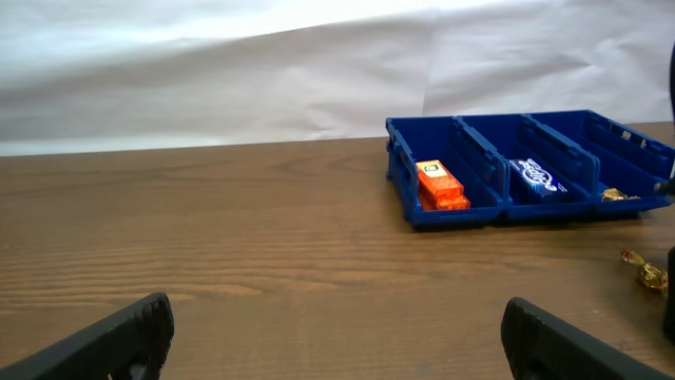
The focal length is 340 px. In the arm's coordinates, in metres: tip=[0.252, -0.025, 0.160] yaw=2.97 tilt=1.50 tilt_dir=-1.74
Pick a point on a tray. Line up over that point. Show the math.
Tray: at (402, 175)
Where the gripper would land: below the picture
Error right in the picture ≈ 0.065 m
Error up in the picture ≈ 0.303 m
Picture right, in the arm's axes = (cos(yaw), sin(yaw)) = (cos(2.97), sin(2.97)) = (-0.985, 0.171)
Picture up, in the arm's axes = (-sin(yaw), cos(yaw)) = (-0.171, -0.985)
Move = error right × picture right + error up × picture up = 0.065 × (-0.985, 0.171) + 0.303 × (-0.171, -0.985) = (-0.116, -0.287) m
New position = tip + move = (0.252, -0.025) + (-0.116, -0.287) = (0.136, -0.312) m
Distance to move = √((-0.116)² + (-0.287)²) = 0.310 m
Already lined up (within 0.02 m)? 0.310 ≥ 0.02, so no
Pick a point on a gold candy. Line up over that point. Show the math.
Gold candy: at (645, 272)
Where the gripper would land: below the picture
Error right in the picture ≈ 0.278 m
Error up in the picture ≈ 0.185 m
Picture right, in the arm's axes = (cos(yaw), sin(yaw)) = (cos(2.97), sin(2.97)) = (-0.985, 0.171)
Picture up, in the arm's axes = (-sin(yaw), cos(yaw)) = (-0.171, -0.985)
Move = error right × picture right + error up × picture up = 0.278 × (-0.985, 0.171) + 0.185 × (-0.171, -0.985) = (-0.305, -0.135) m
New position = tip + move = (0.252, -0.025) + (-0.305, -0.135) = (-0.053, -0.160) m
Distance to move = √((-0.305)² + (-0.135)²) = 0.334 m
Already lined up (within 0.02 m)? 0.334 ≥ 0.02, so no
